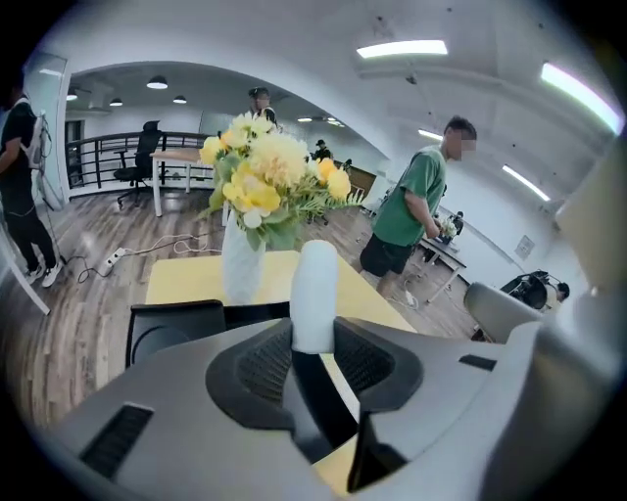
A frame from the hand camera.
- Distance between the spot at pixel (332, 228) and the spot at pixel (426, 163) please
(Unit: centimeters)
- 220.8 centimeters
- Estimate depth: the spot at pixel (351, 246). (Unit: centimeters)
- 243.0 centimeters
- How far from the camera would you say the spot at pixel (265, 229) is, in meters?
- 0.161 meters
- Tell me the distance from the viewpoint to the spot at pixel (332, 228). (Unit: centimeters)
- 277.0 centimeters
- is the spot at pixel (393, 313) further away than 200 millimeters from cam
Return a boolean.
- true
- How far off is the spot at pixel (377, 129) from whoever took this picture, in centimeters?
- 354.6 centimeters
